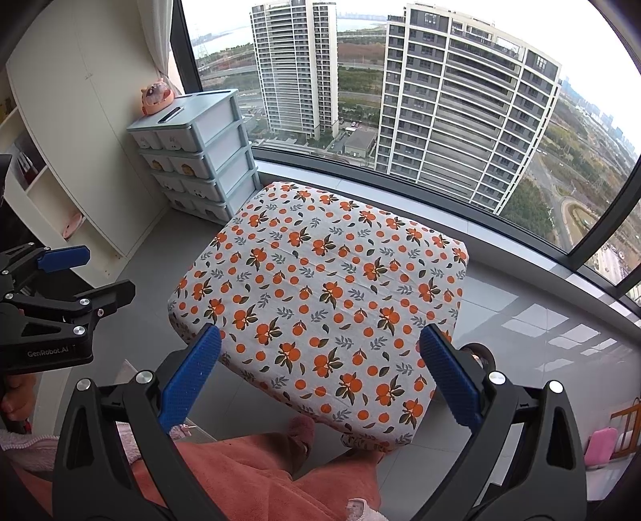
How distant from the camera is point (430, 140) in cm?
109.7

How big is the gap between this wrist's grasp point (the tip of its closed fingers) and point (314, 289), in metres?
0.41

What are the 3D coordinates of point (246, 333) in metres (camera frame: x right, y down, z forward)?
(-0.156, 0.161, 0.495)

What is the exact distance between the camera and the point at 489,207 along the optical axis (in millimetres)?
1218

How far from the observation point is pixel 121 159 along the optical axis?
1.07 metres

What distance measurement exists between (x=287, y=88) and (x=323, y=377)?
145.0 cm

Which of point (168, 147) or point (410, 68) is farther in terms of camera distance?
point (168, 147)

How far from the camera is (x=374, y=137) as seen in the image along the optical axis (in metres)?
1.24

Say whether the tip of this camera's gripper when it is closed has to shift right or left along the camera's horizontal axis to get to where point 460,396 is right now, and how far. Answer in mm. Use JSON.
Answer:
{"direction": "right", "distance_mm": 51}

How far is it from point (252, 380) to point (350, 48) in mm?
1341

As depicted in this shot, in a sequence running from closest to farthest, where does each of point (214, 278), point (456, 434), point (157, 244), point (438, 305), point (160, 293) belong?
point (438, 305) < point (214, 278) < point (456, 434) < point (160, 293) < point (157, 244)

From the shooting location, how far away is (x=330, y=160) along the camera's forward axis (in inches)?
58.31

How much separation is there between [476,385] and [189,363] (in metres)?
0.11

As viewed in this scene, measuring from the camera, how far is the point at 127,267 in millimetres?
1371

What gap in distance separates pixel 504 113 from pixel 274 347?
4.288 feet

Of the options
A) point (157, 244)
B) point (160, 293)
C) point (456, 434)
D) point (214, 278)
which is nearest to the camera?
point (214, 278)

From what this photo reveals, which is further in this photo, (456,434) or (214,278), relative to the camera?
(456,434)

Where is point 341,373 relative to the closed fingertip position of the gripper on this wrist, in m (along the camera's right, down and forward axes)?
(0.041, 0.187, 0.313)

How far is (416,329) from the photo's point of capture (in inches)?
18.96

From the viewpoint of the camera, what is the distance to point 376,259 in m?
0.58

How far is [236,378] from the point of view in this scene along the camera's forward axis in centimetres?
100.8

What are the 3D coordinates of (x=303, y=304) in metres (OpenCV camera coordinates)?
(-0.034, 0.101, 0.526)

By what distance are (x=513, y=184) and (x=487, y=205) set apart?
0.23m

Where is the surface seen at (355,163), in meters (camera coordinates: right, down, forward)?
(0.220, -0.585, 1.444)

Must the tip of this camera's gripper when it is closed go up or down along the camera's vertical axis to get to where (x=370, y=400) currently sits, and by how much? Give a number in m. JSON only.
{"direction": "down", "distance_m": 0.236}

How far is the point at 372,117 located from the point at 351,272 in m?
0.99

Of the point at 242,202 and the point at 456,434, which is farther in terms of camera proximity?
the point at 242,202
